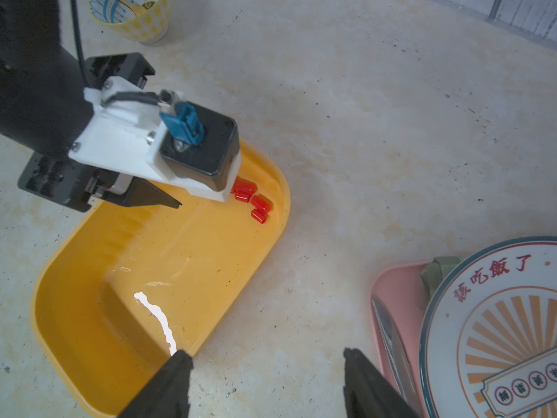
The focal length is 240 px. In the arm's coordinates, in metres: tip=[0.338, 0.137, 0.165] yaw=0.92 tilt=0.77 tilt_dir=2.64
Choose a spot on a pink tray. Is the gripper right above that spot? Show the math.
Pink tray: at (397, 288)
Where the gripper would land: (291, 318)
Error right in the image ≈ 0.104 m
Error up in the image ≈ 0.029 m
Image right, in the arm's axes = (cos(yaw), sin(yaw)) = (cos(0.92), sin(0.92)) = (0.606, 0.796)
Image up, in the arm's axes = (-sin(yaw), cos(yaw)) = (-0.796, 0.606)
Move = error right × image right + error up × image up = 0.104 × (0.606, 0.796) + 0.029 × (-0.796, 0.606) = (0.040, 0.100) m
Goal = tip + move = (0.338, 0.137) + (0.040, 0.100) = (0.378, 0.237) m
Length of the move = √(0.040² + 0.100²) = 0.108 m
Lined up (within 0.02 m)? 0.108 ≥ 0.02, so no
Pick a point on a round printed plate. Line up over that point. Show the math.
Round printed plate: at (517, 339)
Where the gripper would land: (291, 318)
Error right in the image ≈ 0.189 m
Error up in the image ≈ -0.008 m
Image right, in the arm's axes = (cos(yaw), sin(yaw)) = (cos(0.92), sin(0.92)) = (0.606, 0.796)
Image up, in the arm's axes = (-sin(yaw), cos(yaw)) = (-0.796, 0.606)
Move = error right × image right + error up × image up = 0.189 × (0.606, 0.796) + (-0.008) × (-0.796, 0.606) = (0.121, 0.146) m
Goal = tip + move = (0.338, 0.137) + (0.121, 0.146) = (0.459, 0.283) m
Length of the move = √(0.121² + 0.146²) = 0.190 m
Lined up before moving (within 0.02 m)? 0.190 ≥ 0.02, so no
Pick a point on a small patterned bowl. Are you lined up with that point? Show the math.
Small patterned bowl: at (144, 29)
Where the gripper would land: (291, 318)
Error right in the image ≈ -0.195 m
Error up in the image ≈ 0.347 m
Image right, in the arm's axes = (cos(yaw), sin(yaw)) = (cos(0.92), sin(0.92)) = (0.606, 0.796)
Image up, in the arm's axes = (-sin(yaw), cos(yaw)) = (-0.796, 0.606)
Move = error right × image right + error up × image up = -0.195 × (0.606, 0.796) + 0.347 × (-0.796, 0.606) = (-0.394, 0.055) m
Goal = tip + move = (0.338, 0.137) + (-0.394, 0.055) = (-0.056, 0.192) m
Length of the move = √((-0.394)² + 0.055²) = 0.398 m
Lined up (within 0.02 m)? 0.398 ≥ 0.02, so no
